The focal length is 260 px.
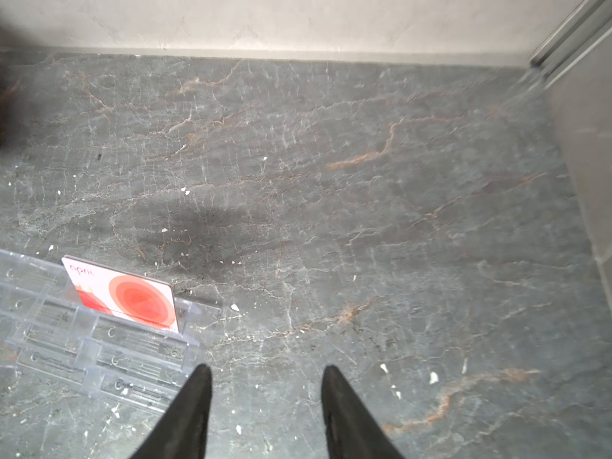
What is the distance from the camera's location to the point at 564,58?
16.28 inches

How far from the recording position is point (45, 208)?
0.278m

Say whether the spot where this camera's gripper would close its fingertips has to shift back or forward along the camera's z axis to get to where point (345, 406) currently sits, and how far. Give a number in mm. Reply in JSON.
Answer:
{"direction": "back", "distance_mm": 20}

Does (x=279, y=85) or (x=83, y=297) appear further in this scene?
(x=279, y=85)

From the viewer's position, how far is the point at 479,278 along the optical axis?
0.309 m

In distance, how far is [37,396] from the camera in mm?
223

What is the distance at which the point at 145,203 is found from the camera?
294 millimetres

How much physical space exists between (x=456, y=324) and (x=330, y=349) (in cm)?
13.3

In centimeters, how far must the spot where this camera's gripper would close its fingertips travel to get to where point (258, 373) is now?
18.6

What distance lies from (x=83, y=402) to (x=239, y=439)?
0.529 ft

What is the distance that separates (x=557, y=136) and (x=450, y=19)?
0.197 meters

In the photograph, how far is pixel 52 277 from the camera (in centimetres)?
25.6

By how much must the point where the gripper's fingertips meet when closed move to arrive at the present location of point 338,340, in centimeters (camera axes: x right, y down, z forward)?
(4.6, 5.7, 18.0)

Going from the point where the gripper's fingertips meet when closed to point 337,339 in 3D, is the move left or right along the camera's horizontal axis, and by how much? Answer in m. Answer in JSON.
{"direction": "right", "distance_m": 0.045}

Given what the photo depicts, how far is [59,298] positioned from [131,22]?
37.9 centimetres

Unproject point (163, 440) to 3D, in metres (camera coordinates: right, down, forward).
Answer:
(-0.034, 0.047, 0.057)

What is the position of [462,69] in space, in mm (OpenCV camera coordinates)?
(213, -209, 397)

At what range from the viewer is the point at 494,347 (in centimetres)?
28.9

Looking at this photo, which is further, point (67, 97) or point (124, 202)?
point (67, 97)

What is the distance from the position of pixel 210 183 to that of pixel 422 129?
0.926 ft

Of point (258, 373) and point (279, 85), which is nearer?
point (258, 373)

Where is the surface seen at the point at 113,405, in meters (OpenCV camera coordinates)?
(-0.192, 0.164, 0.230)

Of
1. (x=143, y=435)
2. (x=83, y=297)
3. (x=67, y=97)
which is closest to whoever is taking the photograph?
(x=83, y=297)

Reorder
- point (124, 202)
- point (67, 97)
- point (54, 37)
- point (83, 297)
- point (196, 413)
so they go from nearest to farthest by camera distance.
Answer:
1. point (196, 413)
2. point (83, 297)
3. point (124, 202)
4. point (67, 97)
5. point (54, 37)

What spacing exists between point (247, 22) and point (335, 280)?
36.0cm

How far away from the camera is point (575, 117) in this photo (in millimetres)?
424

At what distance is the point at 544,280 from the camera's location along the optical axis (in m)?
0.316
